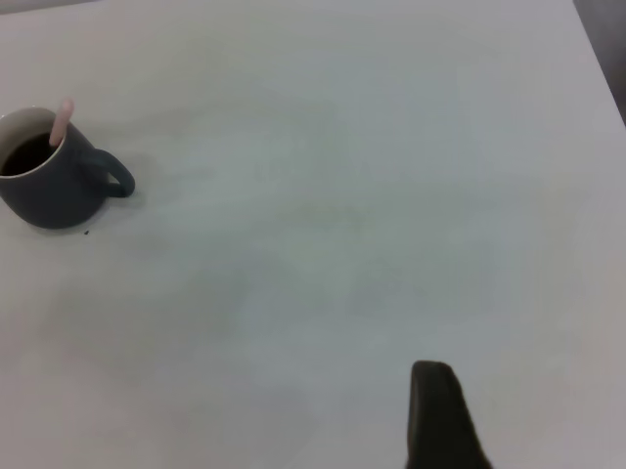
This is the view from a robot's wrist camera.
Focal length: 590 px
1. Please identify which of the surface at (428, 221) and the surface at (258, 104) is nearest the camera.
The surface at (428, 221)
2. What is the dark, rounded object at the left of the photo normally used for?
It is normally used for holding and drinking beverages.
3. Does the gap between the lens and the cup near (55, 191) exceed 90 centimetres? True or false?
False
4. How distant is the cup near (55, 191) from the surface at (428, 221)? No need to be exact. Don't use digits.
Thirty-three centimetres
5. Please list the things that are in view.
Dark mug, pink utensil, pale table, black gripper finger
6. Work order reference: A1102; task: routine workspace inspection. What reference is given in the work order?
The work order reference is A1102.
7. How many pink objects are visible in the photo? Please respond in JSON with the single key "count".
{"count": 1}
